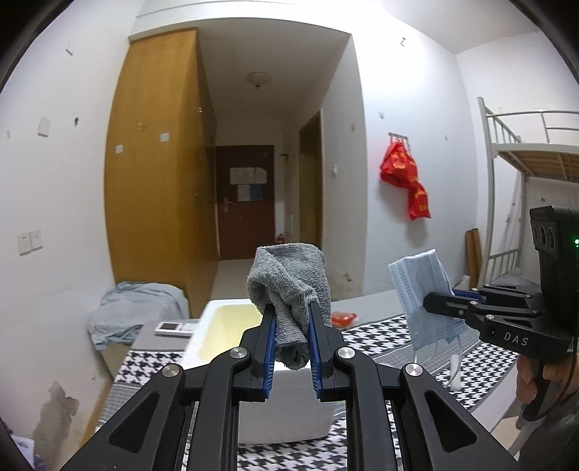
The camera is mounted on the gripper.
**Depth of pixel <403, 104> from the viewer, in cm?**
136.7 centimeters

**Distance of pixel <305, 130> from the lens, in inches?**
101.0 inches

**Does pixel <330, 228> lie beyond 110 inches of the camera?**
No

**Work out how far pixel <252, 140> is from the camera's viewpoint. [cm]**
362.1 centimeters

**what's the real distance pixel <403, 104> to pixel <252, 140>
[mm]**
2885 millimeters

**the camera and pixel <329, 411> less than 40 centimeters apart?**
Yes

